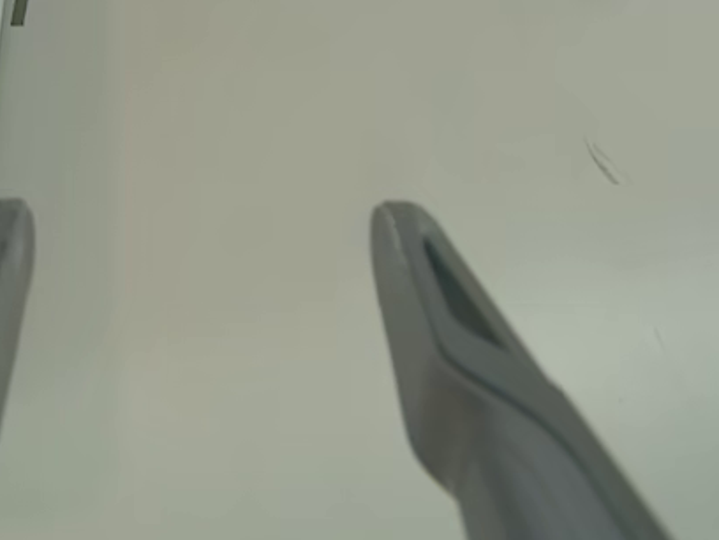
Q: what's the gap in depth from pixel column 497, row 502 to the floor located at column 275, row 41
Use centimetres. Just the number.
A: 63.3
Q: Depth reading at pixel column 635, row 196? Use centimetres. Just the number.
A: 66.3
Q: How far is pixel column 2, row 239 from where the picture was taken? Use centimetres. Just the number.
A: 9.6
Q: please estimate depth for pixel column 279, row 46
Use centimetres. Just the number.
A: 71.4
